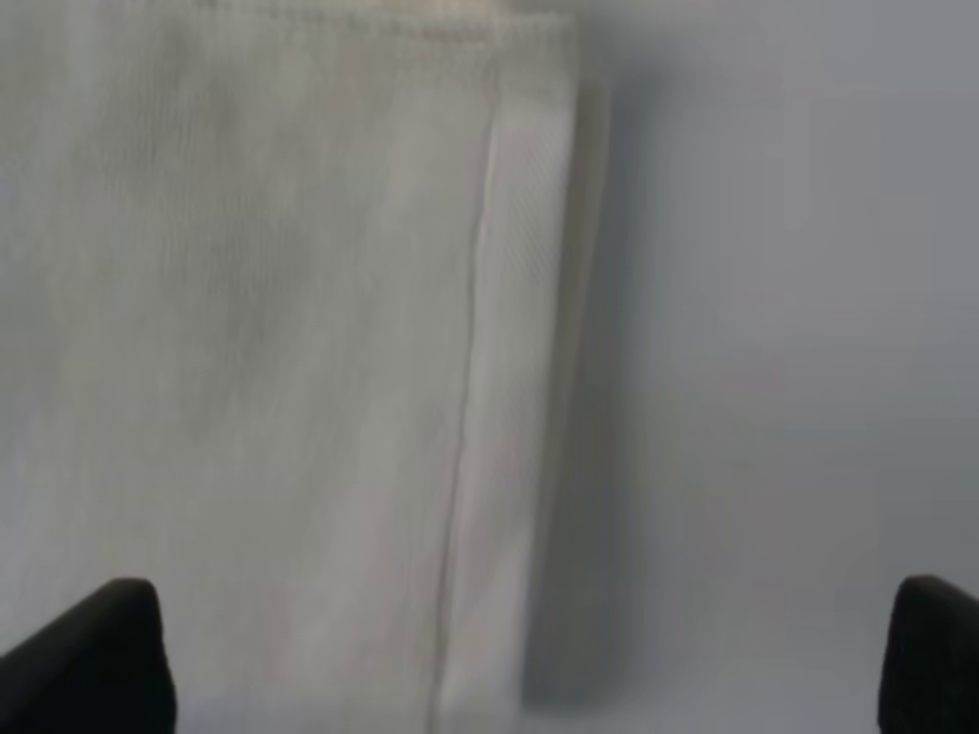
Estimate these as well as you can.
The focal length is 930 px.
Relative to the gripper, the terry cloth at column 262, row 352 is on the left.
